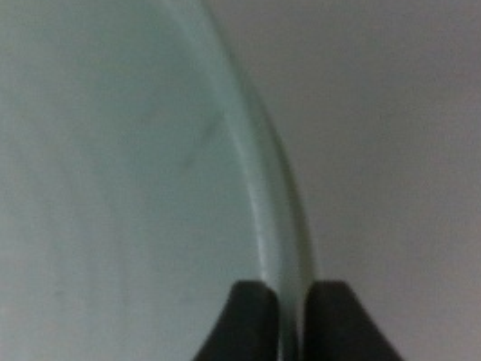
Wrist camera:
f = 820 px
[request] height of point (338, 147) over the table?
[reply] 0.000 metres.
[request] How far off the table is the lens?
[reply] 0.162 metres.
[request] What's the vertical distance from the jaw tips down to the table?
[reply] 0.043 metres.
